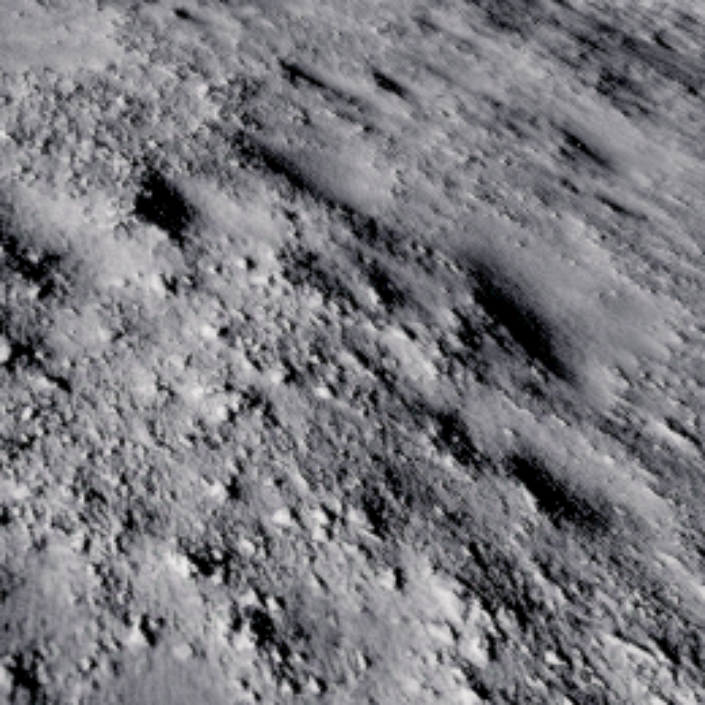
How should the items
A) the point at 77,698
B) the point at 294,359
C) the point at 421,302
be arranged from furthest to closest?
the point at 421,302 → the point at 294,359 → the point at 77,698

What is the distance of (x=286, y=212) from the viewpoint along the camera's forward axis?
4845 mm

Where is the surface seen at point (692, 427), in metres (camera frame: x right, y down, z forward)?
(1.60, 0.31, 4.51)

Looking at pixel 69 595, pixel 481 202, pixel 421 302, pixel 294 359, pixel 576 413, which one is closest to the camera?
pixel 69 595

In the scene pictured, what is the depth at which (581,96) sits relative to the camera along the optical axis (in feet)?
33.1

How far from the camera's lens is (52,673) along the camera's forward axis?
2.25 metres

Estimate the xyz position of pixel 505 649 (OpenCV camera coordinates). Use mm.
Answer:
(442, 873, 2895)

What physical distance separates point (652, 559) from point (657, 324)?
7.30ft

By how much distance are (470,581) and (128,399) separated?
1.32 m

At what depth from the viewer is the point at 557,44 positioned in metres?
12.4

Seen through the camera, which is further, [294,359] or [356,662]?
[294,359]

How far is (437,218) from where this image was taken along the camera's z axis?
558 cm

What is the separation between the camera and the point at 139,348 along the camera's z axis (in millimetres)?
3414

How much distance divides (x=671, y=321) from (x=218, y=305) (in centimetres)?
300

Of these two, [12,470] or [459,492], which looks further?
[459,492]

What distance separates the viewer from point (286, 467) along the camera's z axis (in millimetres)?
3175

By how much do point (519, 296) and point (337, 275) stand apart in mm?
1155

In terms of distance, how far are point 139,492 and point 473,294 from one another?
253 cm

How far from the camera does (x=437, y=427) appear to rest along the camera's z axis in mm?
3698

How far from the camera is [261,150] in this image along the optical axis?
18.0 feet

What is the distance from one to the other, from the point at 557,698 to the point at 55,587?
1.49m

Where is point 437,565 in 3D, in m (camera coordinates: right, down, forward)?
(0.26, 0.68, 3.07)

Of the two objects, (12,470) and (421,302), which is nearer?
(12,470)
